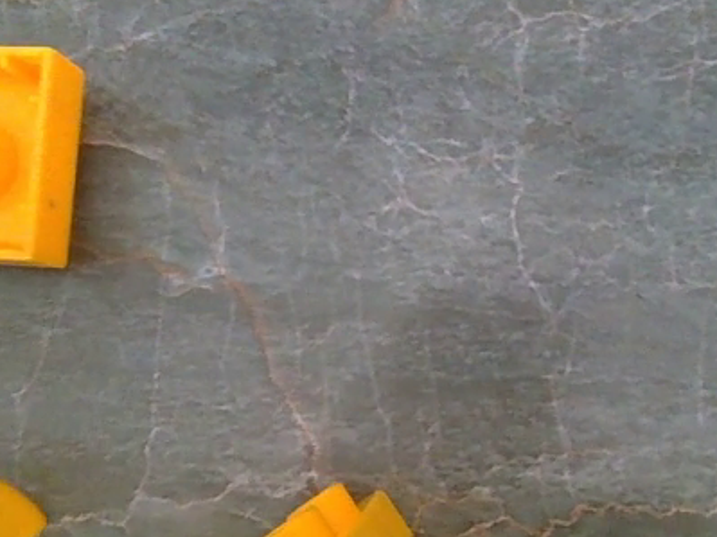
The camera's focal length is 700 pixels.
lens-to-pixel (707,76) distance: 10.5 cm.
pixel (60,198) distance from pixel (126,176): 1.2 cm.
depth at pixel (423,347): 10.7 cm.
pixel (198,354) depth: 11.2 cm.
